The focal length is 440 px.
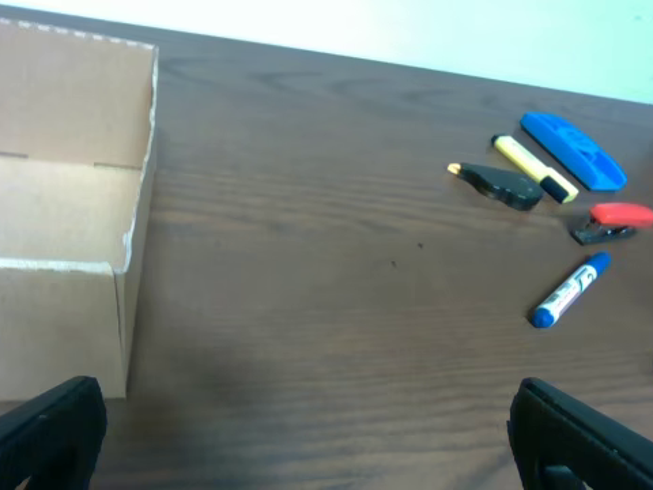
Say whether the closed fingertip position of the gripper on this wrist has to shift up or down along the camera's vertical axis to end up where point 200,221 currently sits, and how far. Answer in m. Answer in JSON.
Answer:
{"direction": "up", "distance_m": 0.051}

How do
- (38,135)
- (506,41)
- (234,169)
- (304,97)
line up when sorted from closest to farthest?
(38,135) < (234,169) < (304,97) < (506,41)

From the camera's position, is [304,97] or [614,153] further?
[614,153]

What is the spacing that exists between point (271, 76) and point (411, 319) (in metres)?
0.344

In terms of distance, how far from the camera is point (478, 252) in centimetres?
38.9

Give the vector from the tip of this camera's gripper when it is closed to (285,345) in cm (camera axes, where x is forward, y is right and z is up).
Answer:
(17.4, -2.0, -2.7)

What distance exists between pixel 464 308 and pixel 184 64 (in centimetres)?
38.6

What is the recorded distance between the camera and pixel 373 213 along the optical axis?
0.384 metres

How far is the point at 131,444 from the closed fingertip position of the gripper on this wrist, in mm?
154

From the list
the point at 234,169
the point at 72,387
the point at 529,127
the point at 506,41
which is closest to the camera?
the point at 72,387

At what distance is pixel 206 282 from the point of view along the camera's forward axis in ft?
0.934

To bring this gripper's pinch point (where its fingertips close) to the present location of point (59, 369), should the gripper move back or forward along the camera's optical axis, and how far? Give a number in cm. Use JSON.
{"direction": "forward", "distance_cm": 9.4}

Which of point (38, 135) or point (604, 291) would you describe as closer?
point (38, 135)

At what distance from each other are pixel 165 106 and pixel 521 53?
57.8cm

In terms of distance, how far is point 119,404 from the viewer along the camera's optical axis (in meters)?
0.216

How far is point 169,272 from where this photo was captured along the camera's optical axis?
28.1 cm

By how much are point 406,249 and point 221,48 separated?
35.4 cm

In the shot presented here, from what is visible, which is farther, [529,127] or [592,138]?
[592,138]

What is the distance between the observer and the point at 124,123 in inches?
11.96

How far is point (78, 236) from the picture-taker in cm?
27.8

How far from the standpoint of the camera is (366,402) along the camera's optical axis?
257 millimetres

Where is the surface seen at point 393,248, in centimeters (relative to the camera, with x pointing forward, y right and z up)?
(36.0, 5.4, -0.3)

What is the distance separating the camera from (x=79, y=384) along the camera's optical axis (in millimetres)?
85

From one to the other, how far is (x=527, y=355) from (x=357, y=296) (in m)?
0.129

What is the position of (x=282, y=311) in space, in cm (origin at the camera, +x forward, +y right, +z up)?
(28.6, -2.9, -4.3)

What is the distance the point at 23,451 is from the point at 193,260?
9.07 inches

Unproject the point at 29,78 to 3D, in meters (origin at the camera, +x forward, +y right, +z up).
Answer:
(0.271, -0.190, 0.107)
